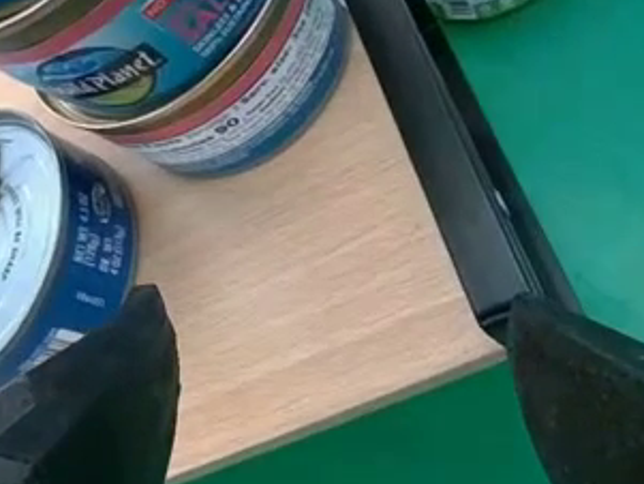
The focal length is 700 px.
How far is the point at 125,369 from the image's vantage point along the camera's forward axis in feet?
0.261

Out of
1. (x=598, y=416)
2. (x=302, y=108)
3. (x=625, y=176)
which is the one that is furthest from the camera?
(x=625, y=176)

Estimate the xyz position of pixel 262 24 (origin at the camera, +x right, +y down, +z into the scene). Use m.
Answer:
(-0.014, -0.049, 0.153)

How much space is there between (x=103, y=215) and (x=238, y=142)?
4.6cm

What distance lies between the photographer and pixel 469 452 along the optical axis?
0.965 ft

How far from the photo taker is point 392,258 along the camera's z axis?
0.170 m

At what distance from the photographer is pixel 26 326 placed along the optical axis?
174 millimetres

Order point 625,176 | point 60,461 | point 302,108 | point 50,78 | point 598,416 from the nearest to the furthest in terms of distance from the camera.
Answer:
point 60,461 < point 598,416 < point 50,78 < point 302,108 < point 625,176

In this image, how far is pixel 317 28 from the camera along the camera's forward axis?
172mm

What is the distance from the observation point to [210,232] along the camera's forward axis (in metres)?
0.194

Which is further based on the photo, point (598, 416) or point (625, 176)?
point (625, 176)

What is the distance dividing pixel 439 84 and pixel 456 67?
21.3 centimetres

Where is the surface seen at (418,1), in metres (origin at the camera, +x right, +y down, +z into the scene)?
(0.046, -0.117, 0.337)

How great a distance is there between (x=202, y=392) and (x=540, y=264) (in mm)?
176

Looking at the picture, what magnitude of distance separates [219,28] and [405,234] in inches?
2.56

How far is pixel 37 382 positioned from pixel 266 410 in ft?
0.333

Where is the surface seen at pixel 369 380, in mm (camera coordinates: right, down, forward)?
(10, 31, 163)

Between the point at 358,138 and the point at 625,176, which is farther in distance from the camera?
the point at 625,176

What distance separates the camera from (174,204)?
0.203 meters

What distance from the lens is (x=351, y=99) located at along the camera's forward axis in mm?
188

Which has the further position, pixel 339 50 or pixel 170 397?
pixel 339 50

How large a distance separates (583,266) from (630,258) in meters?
0.018

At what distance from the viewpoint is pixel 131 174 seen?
0.214m
